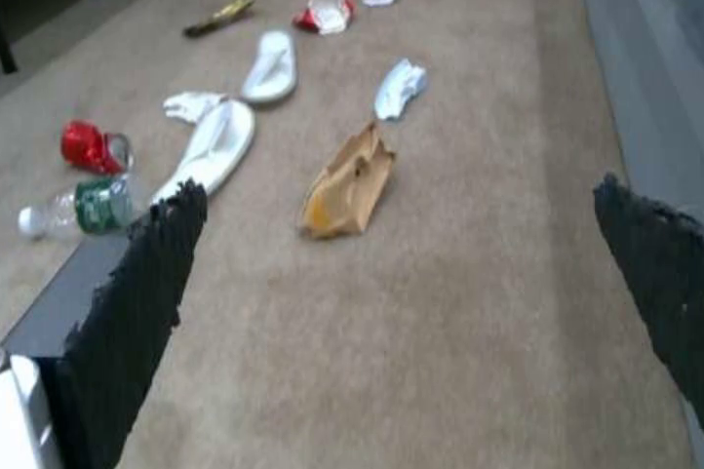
How about the torn tan paper bag, does it exceed 21 cm across? no
which is nearer, the torn tan paper bag or the white slipper at (271, 79)
Tell me briefly. The torn tan paper bag is closer to the camera.
